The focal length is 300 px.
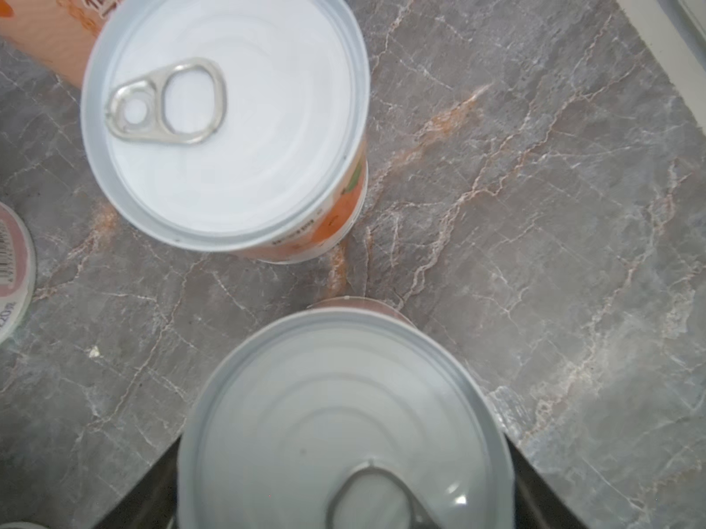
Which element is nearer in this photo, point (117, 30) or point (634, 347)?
point (117, 30)

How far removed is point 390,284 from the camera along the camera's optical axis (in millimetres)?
131

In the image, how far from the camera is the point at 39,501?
0.434 ft

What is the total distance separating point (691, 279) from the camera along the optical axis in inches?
4.97

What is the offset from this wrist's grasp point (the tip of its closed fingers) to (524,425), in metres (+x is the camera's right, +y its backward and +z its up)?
(0.074, -0.030, -0.013)

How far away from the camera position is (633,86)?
131 millimetres

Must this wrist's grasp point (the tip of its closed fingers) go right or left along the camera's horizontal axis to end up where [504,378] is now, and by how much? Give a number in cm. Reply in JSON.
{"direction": "right", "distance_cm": 6.7}

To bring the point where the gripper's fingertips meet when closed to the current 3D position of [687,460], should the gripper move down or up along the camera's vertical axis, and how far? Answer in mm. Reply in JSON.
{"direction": "down", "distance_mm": 23}

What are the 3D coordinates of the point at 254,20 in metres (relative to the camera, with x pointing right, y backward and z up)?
(-0.026, -0.074, 0.059)

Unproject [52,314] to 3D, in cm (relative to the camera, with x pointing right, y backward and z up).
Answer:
(-14.3, -13.6, -2.2)

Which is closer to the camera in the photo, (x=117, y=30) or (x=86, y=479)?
(x=117, y=30)

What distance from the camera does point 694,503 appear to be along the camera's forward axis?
12.2cm

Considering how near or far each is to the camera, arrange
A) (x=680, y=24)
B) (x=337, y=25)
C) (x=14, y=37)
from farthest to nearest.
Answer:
(x=680, y=24)
(x=14, y=37)
(x=337, y=25)

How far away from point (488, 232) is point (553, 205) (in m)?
0.029

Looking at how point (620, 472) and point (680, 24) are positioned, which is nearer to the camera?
point (620, 472)

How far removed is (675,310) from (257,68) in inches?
6.83

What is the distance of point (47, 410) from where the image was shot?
0.440 feet

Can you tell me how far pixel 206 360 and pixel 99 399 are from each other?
5.3 centimetres

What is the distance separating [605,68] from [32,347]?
285 mm

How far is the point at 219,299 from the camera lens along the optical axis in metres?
0.133

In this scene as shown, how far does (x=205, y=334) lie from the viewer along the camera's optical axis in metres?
0.133

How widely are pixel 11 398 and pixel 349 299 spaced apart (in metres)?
0.165

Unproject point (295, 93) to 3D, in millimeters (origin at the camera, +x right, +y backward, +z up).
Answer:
(-14, -73, 40)

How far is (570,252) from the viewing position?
0.128m

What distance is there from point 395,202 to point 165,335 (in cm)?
11.8

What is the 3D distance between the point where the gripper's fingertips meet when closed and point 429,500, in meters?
0.040

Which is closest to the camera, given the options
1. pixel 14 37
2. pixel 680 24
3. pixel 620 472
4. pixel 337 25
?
pixel 337 25
